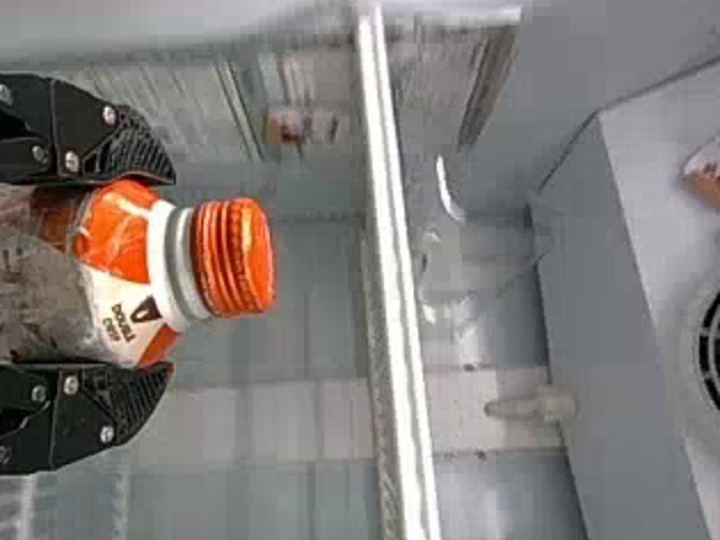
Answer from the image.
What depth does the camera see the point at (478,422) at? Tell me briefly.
533 millimetres or so.
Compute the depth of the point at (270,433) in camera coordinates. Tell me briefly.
It's about 533 millimetres away.
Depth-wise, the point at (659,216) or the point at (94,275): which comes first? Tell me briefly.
I'd say the point at (94,275).
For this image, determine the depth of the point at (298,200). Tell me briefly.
Approximately 548 millimetres.
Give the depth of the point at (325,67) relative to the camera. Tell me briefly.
I'd say 354 millimetres.
